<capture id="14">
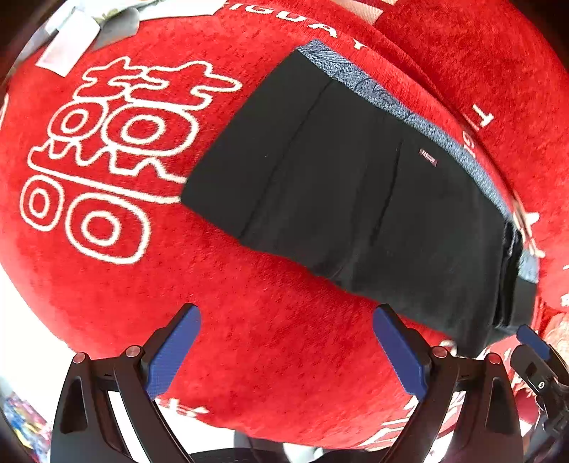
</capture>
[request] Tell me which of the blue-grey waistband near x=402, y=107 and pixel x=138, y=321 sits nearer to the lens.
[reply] Pixel x=138, y=321 sits closer.
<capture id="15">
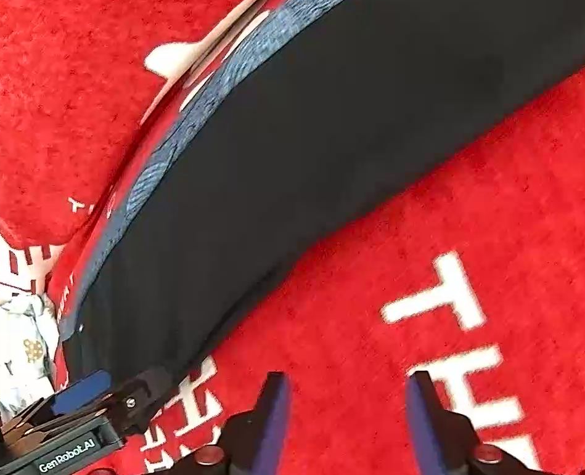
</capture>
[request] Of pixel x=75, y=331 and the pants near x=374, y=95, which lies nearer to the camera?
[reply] Looks like the pants near x=374, y=95.
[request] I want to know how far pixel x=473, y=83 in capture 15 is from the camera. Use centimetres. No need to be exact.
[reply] Depth: 13 centimetres.
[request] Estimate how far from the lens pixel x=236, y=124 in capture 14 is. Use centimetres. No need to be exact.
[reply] The camera is 14 centimetres from pixel x=236, y=124 in capture 14.
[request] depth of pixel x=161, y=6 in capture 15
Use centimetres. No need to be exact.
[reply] Estimated at 25 centimetres.
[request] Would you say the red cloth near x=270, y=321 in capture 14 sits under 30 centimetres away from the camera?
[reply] yes
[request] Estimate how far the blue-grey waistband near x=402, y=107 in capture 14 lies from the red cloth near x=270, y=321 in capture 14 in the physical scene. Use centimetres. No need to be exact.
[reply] Somewhere around 22 centimetres.
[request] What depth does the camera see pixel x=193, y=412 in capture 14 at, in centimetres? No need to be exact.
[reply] It's roughly 14 centimetres from the lens.
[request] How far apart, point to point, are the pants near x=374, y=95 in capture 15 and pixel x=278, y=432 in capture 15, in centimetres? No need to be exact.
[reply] Roughly 15 centimetres.
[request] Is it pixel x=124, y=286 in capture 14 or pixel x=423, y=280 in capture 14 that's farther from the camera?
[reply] It would be pixel x=423, y=280 in capture 14.
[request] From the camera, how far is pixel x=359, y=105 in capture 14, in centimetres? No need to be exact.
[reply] Estimated at 15 centimetres.
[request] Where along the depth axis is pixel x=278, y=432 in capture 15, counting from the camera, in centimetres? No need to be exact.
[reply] Roughly 9 centimetres.
